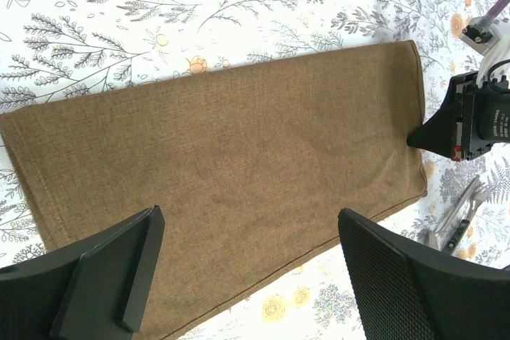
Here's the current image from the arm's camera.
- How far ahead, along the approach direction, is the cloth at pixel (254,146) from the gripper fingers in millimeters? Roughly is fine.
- Approximately 149 millimetres.
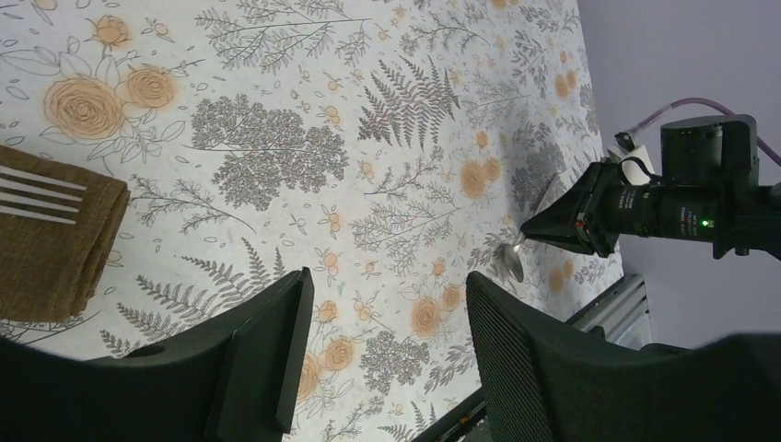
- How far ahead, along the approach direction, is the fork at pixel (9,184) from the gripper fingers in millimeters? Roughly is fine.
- Approximately 66 millimetres.
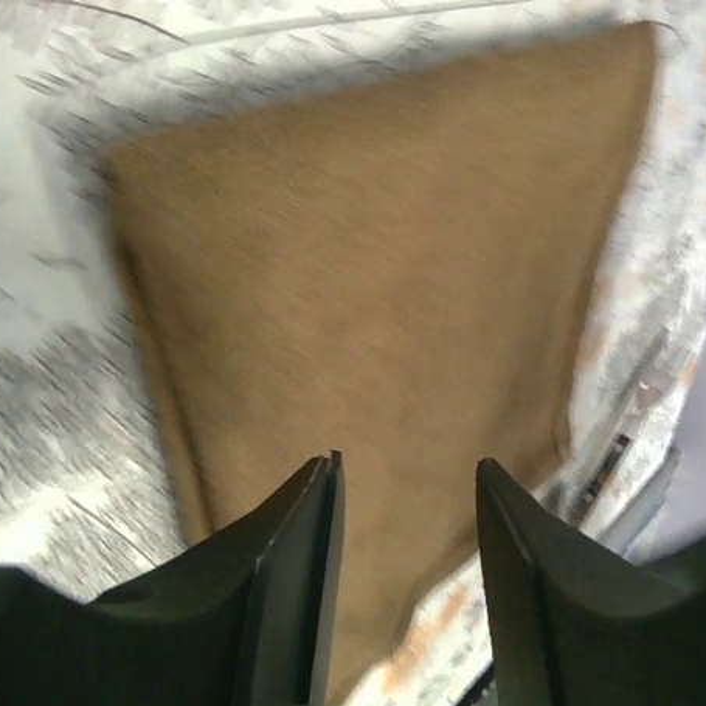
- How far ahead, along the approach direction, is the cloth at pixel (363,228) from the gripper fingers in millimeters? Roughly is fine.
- Approximately 67 millimetres.
